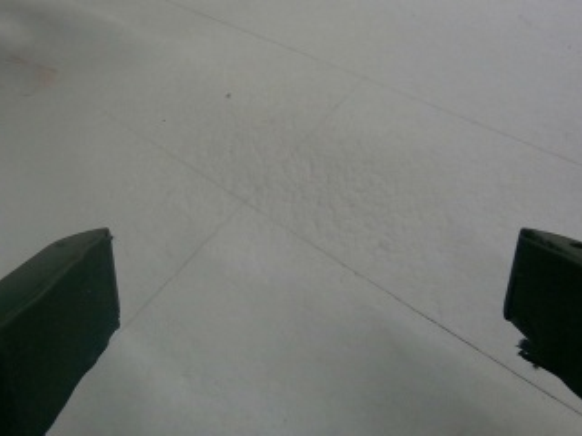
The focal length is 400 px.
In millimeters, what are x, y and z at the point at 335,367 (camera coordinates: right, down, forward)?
(15, 50, 133)

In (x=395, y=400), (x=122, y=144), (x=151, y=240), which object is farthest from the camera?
(x=122, y=144)

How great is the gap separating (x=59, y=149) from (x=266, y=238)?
0.388ft

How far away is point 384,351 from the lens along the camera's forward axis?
0.443 feet

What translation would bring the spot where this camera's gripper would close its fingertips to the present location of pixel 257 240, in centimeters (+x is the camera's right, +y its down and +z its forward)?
(-1.8, 0.1, 4.7)

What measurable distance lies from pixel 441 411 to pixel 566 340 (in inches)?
2.26

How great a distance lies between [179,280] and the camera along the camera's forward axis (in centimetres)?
15.2

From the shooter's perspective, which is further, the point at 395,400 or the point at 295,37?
the point at 295,37

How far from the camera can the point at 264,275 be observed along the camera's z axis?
15.1cm

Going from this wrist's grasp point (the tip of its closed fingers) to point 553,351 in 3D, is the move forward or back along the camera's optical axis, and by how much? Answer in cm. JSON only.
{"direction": "back", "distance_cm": 2.8}

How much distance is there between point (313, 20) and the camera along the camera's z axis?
0.770 ft

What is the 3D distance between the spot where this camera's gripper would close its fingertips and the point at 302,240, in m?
0.046

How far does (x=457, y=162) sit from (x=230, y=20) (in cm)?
16.0

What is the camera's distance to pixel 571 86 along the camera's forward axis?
0.646 ft

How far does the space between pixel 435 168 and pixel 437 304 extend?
0.062 m

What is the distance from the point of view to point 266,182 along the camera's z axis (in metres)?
0.174

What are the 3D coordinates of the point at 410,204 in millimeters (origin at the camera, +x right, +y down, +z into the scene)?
(49, -6, 165)

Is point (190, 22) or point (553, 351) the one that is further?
point (190, 22)

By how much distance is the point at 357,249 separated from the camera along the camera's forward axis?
155 millimetres

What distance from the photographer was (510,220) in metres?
0.159

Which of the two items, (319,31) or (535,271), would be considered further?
(319,31)

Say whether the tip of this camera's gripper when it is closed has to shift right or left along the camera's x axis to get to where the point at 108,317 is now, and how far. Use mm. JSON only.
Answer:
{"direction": "left", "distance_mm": 42}

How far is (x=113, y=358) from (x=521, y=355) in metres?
0.139

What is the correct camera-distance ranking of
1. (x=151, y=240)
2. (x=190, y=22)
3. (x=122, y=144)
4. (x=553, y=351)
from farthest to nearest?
(x=190, y=22), (x=122, y=144), (x=151, y=240), (x=553, y=351)

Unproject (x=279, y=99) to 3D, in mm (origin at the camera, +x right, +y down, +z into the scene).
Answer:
(-6, -61, 201)

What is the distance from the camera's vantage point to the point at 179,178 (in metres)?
0.177

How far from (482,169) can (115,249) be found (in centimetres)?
15.9
